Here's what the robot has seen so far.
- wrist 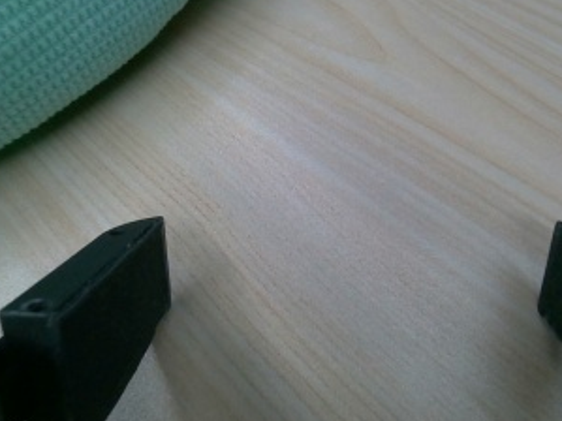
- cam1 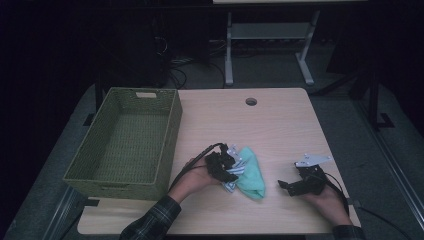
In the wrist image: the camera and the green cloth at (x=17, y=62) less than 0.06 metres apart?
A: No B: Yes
A
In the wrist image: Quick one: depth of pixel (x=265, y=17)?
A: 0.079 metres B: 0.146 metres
B
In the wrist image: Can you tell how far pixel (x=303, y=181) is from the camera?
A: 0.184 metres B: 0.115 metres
B
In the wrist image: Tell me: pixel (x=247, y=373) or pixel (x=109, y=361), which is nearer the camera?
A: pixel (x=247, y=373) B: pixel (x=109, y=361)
B
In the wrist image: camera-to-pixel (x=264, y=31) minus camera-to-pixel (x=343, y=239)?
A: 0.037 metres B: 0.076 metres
A
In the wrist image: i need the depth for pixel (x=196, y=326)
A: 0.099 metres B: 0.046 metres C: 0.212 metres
A
